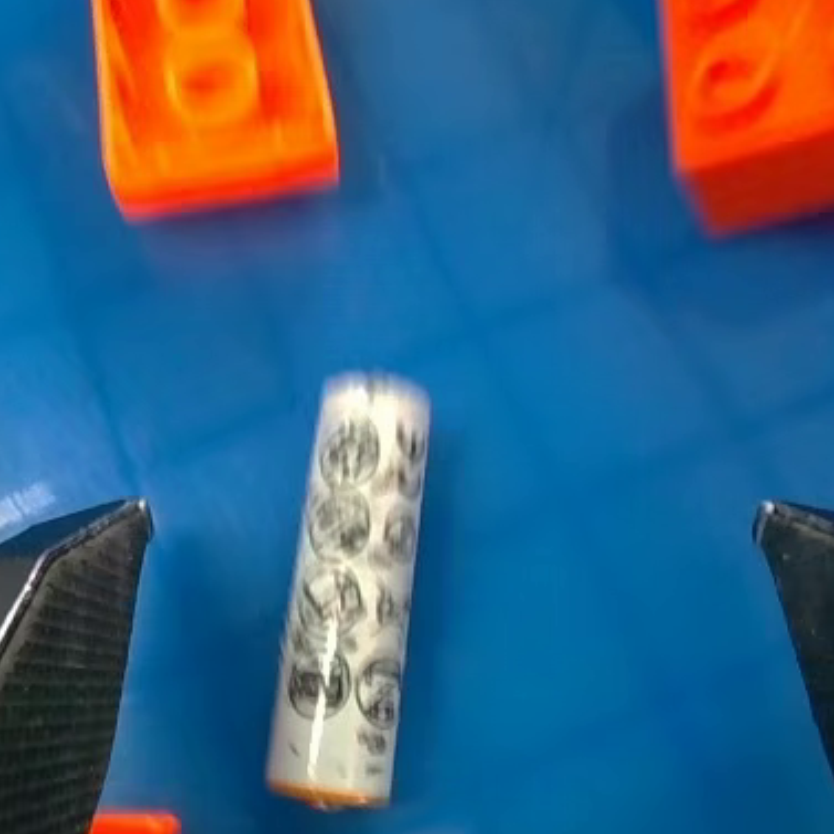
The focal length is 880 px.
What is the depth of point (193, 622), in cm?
11.4
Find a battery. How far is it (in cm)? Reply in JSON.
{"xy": [350, 585], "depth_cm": 10.2}
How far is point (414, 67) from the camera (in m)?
0.140
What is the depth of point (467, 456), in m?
0.120
